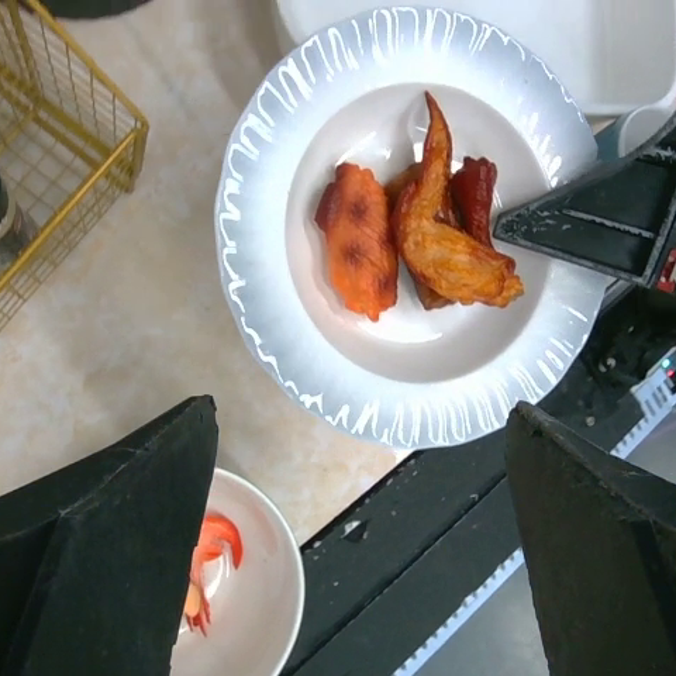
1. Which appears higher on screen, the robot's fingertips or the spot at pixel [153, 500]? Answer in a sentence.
In the shot, the robot's fingertips appear higher than the spot at pixel [153, 500].
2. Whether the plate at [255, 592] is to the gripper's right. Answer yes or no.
no
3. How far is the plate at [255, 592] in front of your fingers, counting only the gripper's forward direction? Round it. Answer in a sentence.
Depth-wise, along the approach, the plate at [255, 592] lies in front of the fingers by 2in.
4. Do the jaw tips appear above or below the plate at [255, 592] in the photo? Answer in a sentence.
In the photo, the jaw tips are above the plate at [255, 592].
